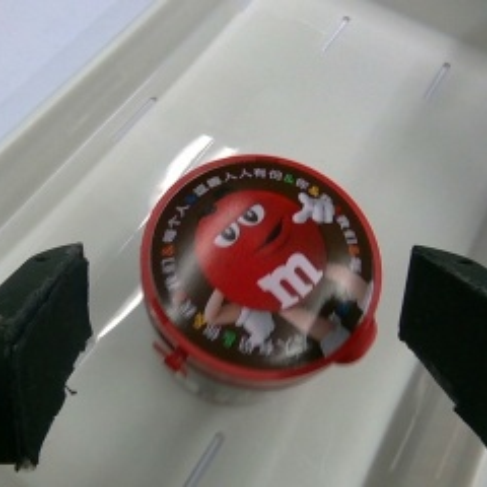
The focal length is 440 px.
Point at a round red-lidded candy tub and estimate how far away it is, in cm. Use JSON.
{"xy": [262, 279], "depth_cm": 11.3}
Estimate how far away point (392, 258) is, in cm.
20.3
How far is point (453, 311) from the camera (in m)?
0.08
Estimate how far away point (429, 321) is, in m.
0.09
